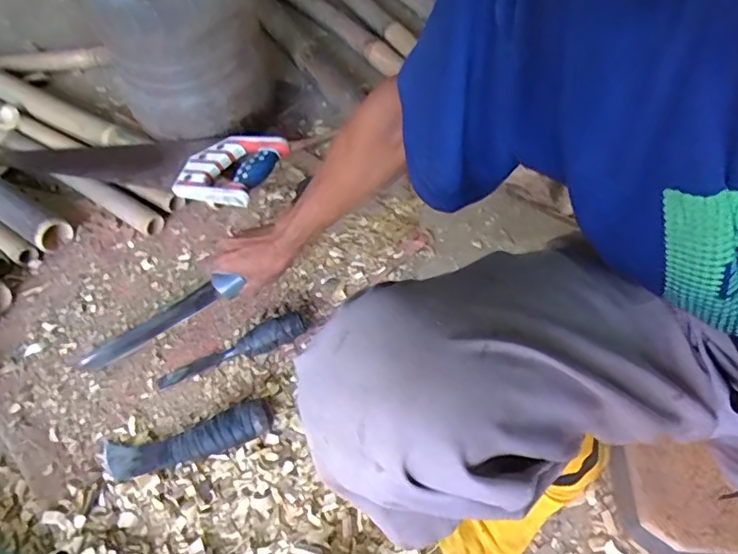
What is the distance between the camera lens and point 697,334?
391 millimetres

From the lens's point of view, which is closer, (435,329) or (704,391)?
(435,329)

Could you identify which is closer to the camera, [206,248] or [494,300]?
[494,300]

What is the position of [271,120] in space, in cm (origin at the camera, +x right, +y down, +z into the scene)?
(-16.0, -25.8, 87.4)

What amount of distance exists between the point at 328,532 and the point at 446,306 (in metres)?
0.437

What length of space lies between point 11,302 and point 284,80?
52.9cm

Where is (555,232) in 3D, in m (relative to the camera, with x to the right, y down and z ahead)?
(0.268, -0.063, 0.761)

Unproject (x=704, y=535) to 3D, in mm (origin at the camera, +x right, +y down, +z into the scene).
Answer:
(289, 222, 457)

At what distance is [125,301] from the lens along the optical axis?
2.447 feet

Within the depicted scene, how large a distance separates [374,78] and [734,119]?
0.795 metres

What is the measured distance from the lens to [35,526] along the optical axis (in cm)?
59.5

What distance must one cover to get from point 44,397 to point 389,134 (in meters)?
0.561

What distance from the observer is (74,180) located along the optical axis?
2.780ft

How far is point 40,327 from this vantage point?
0.737 meters

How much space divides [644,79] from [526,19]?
59mm

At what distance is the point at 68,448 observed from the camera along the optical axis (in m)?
0.637

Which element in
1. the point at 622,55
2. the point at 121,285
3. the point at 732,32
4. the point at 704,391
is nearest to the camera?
the point at 732,32

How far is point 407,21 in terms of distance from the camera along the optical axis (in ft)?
3.145

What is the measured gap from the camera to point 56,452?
634 mm

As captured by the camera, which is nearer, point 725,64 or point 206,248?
point 725,64

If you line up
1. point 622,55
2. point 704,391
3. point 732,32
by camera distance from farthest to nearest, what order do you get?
point 704,391 > point 622,55 > point 732,32

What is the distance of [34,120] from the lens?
3.158 feet
